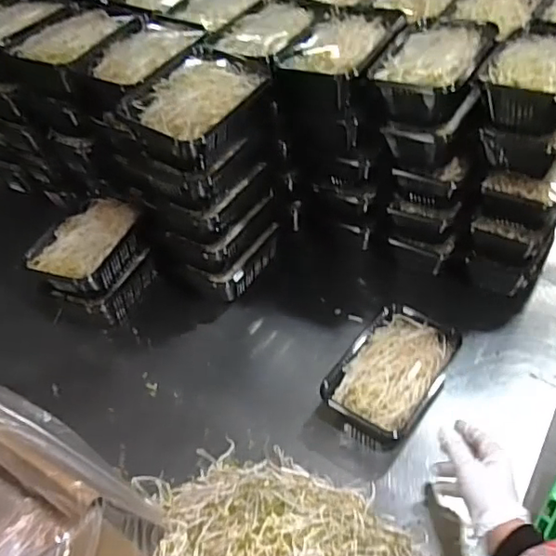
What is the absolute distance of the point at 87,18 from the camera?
0.932 m

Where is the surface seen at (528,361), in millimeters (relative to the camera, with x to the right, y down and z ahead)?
(353, 117, 738)

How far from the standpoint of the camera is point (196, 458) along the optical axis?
719mm

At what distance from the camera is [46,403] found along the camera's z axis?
2.624 feet

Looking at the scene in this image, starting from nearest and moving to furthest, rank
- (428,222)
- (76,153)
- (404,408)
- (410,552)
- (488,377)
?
(410,552) → (404,408) → (488,377) → (428,222) → (76,153)

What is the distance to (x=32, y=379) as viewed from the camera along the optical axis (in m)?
0.829

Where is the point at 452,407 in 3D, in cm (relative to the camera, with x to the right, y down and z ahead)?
(23.2, 17.4, 70.7)

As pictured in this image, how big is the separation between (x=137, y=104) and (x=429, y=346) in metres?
0.470

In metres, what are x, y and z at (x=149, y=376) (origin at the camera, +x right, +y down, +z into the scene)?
(-0.182, 0.144, 0.825)

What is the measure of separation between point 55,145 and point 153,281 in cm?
27.0

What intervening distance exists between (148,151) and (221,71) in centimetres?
14.2

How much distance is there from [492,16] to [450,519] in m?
0.688

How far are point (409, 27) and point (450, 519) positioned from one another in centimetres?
64.1

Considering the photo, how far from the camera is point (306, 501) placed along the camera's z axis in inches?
23.00

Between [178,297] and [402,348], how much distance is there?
15.20 inches

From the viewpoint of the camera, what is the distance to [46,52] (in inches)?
33.77

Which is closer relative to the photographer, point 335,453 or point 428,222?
point 335,453

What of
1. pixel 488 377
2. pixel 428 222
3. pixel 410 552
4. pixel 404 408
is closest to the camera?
pixel 410 552

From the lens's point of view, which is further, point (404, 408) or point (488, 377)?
point (488, 377)

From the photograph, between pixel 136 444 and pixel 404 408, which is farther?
pixel 136 444

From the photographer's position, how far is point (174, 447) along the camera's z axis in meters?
0.737

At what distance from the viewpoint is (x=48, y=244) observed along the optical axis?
0.864 metres

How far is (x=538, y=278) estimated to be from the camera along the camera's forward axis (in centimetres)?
83.5
